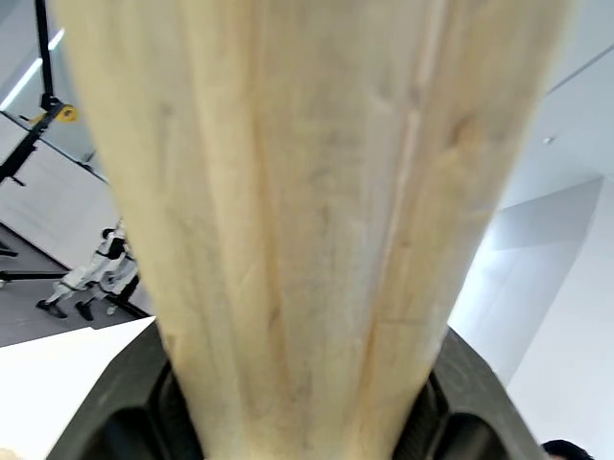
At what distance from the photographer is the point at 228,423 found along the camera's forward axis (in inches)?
2.47

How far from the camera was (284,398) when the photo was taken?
0.059 metres

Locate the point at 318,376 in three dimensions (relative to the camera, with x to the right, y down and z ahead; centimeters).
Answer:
(0.2, 2.4, 5.7)

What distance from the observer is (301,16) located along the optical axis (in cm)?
3.3

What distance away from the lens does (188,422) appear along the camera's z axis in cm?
6.1

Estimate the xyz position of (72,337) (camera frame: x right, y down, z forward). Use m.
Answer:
(-0.562, 0.208, 0.699)

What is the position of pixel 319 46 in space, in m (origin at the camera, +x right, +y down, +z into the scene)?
(0.002, -0.024, 0.034)

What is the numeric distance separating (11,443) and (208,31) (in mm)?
616

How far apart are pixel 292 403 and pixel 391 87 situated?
59 millimetres

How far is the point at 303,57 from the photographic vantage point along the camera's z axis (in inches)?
1.36

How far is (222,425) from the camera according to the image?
63mm

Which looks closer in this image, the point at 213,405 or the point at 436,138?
the point at 436,138

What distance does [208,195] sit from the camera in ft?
0.138

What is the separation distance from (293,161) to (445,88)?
2.1 centimetres

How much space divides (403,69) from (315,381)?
5.3cm

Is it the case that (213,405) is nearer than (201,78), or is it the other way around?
(201,78)

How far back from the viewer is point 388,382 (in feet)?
0.185

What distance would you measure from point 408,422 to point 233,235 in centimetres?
5.2

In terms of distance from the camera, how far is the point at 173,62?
3.5 centimetres

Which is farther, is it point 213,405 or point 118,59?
point 213,405
